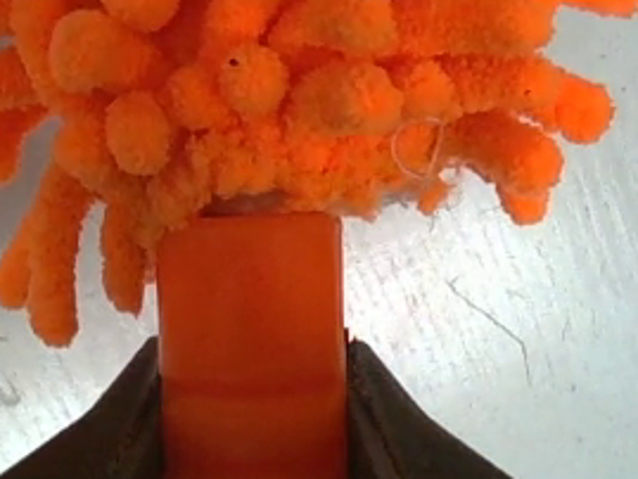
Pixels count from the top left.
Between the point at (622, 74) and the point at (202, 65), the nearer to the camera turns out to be the point at (202, 65).
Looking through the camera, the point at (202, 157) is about 0.113 m away.
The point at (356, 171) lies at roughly 0.116 m from the camera.
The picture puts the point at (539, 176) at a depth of 0.118 m.
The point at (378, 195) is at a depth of 0.120 m.
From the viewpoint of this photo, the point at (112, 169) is 0.119 m away.
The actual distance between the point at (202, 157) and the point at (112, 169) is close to 0.014 m.
